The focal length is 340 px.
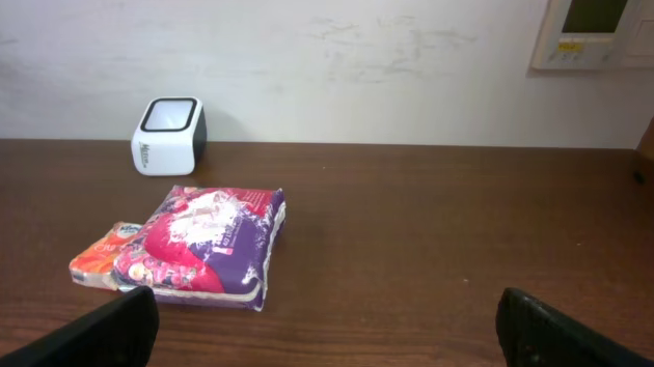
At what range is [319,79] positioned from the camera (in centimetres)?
56.6

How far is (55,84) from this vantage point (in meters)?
0.579

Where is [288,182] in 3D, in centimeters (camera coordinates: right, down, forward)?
(-5.7, -0.1, 49.7)

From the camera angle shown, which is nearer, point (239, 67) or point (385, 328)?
point (385, 328)

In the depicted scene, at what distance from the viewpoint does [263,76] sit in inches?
22.25

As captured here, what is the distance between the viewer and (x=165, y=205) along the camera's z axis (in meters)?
0.335

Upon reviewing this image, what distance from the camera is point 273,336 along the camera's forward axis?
0.276 metres

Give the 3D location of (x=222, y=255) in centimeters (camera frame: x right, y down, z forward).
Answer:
(-8.6, 5.9, 27.6)

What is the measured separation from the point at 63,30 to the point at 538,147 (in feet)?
2.755

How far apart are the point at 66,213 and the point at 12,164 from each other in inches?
8.77

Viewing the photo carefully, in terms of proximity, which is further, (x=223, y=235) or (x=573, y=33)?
(x=573, y=33)

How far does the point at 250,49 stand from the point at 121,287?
40.6cm

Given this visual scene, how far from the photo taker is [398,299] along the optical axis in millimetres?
311

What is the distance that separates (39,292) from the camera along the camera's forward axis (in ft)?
1.020

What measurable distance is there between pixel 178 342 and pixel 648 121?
78.8 cm

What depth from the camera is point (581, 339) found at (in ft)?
0.215

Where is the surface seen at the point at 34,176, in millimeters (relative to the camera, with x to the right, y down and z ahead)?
(-447, -10, 504)

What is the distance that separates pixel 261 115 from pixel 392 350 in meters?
0.454

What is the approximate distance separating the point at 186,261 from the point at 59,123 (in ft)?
1.800

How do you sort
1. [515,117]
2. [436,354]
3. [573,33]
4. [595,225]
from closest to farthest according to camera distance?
[436,354] → [595,225] → [573,33] → [515,117]

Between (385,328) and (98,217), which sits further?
(98,217)

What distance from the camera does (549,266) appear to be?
35.0cm

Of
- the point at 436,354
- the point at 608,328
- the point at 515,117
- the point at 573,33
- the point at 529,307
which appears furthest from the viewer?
the point at 515,117
